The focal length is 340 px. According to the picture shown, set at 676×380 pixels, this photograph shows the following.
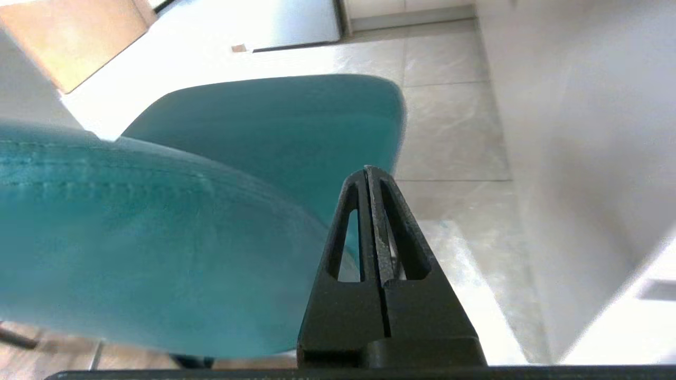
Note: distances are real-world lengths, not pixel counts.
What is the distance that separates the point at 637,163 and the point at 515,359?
0.532m

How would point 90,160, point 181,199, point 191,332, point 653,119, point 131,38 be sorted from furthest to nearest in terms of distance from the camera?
point 131,38 → point 653,119 → point 191,332 → point 181,199 → point 90,160

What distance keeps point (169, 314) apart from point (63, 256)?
7.8cm

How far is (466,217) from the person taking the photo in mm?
1006

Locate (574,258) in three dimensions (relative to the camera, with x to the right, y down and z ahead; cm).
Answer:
(37.1, 10.5, 52.8)

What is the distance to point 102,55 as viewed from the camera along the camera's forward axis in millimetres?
2497

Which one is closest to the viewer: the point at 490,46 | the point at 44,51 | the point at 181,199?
the point at 181,199

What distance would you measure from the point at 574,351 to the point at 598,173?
291 mm

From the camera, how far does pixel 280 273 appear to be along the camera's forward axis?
0.199m

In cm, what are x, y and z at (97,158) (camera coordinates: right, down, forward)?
(-6.8, -0.9, 9.5)

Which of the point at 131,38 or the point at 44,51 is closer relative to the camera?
the point at 44,51

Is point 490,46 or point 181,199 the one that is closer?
point 181,199

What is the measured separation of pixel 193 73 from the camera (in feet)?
6.891

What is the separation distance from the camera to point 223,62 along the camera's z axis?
83.69 inches

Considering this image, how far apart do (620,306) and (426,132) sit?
0.954 metres

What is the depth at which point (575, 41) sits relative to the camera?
0.538m

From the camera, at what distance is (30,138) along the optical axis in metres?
0.090

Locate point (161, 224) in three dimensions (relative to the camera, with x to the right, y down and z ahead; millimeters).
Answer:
(-61, 11, 117)

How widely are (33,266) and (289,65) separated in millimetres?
1952

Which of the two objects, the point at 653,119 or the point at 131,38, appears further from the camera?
the point at 131,38

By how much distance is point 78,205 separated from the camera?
0.312 ft

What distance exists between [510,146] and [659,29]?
0.677 meters

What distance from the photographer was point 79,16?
2337 millimetres
